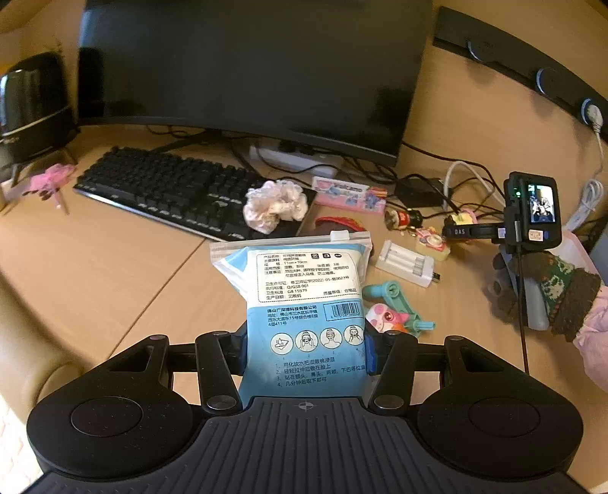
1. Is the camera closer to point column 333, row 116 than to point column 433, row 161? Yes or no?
yes
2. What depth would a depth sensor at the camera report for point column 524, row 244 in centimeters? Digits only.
25.7
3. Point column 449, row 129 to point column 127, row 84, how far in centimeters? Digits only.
64.7
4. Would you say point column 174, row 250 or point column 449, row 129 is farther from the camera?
point column 449, row 129
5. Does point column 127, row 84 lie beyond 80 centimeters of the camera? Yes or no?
no
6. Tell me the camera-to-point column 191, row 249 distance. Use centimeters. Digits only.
34.3
